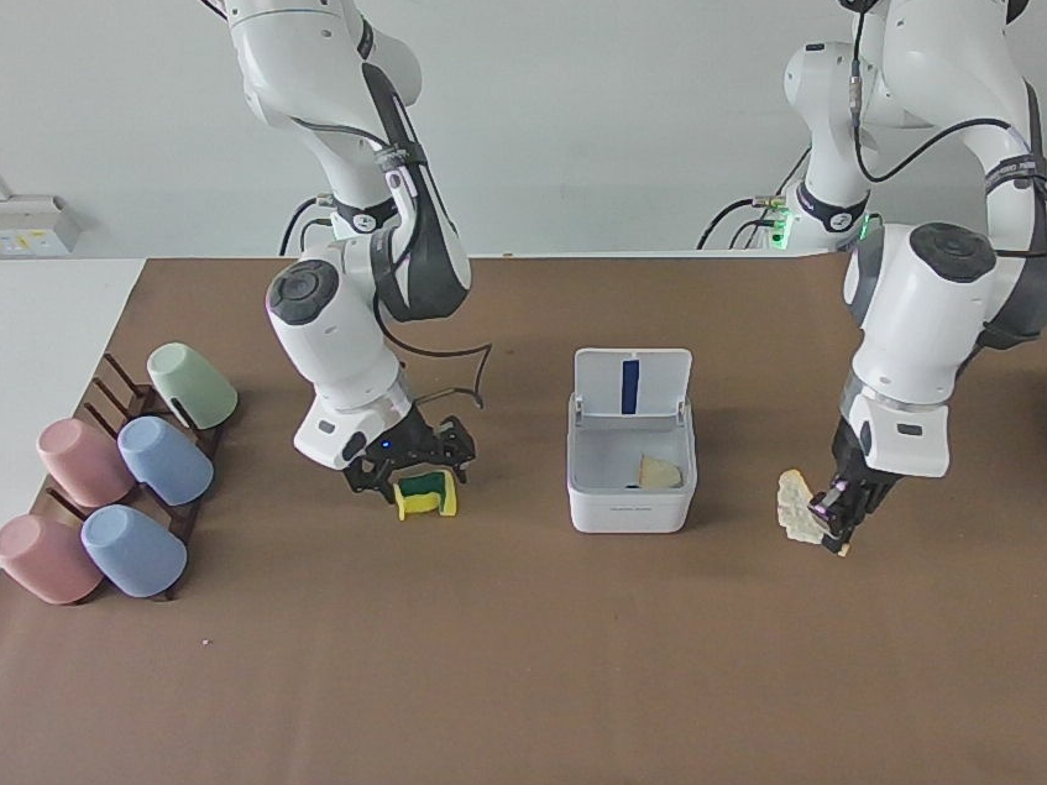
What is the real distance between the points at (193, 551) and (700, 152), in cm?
141.4
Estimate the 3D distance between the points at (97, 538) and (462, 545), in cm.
38.9
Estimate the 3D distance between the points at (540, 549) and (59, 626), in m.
0.556
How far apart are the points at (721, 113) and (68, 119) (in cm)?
146.6
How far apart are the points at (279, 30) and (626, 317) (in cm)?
61.1
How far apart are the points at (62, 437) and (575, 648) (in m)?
0.640
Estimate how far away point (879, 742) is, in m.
0.818
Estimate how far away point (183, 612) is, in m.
0.886
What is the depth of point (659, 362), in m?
0.872
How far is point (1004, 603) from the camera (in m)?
0.909
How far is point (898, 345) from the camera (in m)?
0.630
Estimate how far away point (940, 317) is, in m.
0.597
